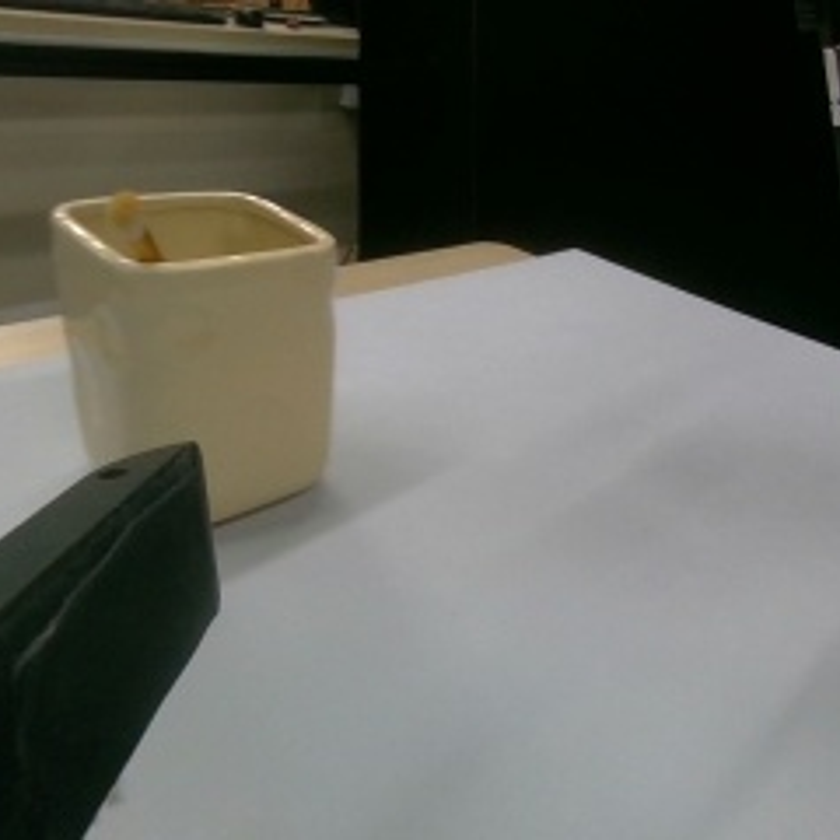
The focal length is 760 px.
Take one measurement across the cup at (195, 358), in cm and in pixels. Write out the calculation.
Physical size: about 9.5 cm
Opposite edges: (71, 358), (334, 358)
Size in the image = 334 - 71 = 263 px
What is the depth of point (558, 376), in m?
0.46
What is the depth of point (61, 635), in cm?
6.2
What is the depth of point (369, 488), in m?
0.34
